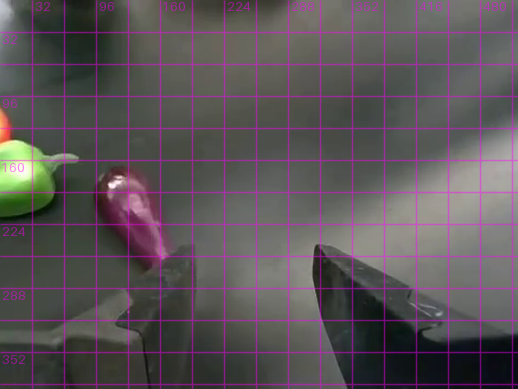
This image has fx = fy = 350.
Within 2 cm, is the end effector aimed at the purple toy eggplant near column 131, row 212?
No.

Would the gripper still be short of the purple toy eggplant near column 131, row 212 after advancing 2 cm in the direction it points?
Yes.

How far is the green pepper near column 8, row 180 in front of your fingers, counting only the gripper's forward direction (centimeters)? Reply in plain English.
The green pepper near column 8, row 180: 3.5 cm.

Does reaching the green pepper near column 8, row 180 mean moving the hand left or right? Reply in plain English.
My answer: left.

